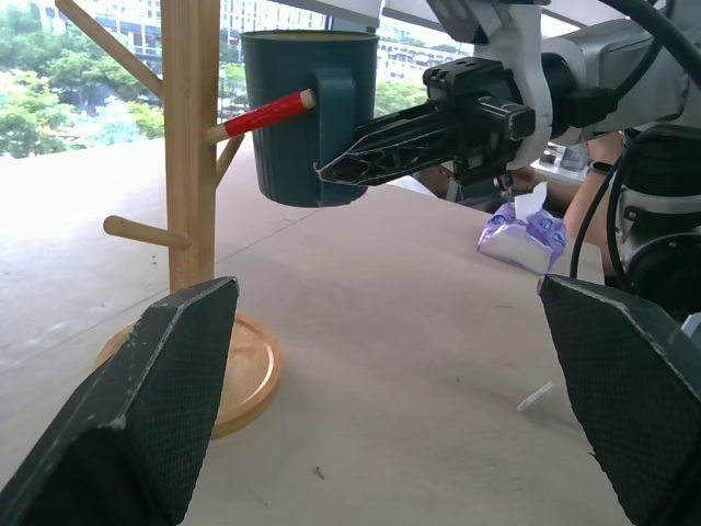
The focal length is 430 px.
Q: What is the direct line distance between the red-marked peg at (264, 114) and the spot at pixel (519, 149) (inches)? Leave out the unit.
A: 5
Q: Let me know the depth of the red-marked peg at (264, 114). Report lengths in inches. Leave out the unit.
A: 9
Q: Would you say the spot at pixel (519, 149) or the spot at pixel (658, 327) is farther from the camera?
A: spot at pixel (519, 149)
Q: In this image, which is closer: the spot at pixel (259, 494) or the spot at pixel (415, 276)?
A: spot at pixel (259, 494)
